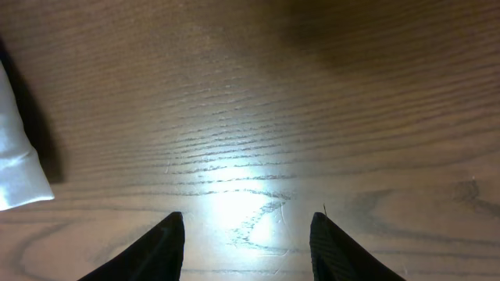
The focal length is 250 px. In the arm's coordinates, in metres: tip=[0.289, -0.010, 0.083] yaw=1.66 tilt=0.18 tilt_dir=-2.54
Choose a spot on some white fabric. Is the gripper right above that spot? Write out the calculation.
White fabric: pixel (25, 187)
Where the gripper would land: (259, 152)
Offset right in the image ≈ -0.176 m
Offset up in the image ≈ -0.028 m
Image right, in the arm's axes = (cos(yaw), sin(yaw)) = (cos(1.66), sin(1.66)) = (-0.089, 0.996)
Image up, in the arm's axes = (-sin(yaw), cos(yaw)) = (-0.996, -0.089)
Move = offset right × image right + offset up × image up = -0.176 × (-0.089, 0.996) + (-0.028) × (-0.996, -0.089) = (0.044, -0.173) m
Goal = tip + move = (0.289, -0.010) + (0.044, -0.173) = (0.333, -0.183) m
Length of the move = √(0.044² + (-0.173)²) = 0.179 m
Lined up (within 0.02 m)? 0.179 ≥ 0.02, so no
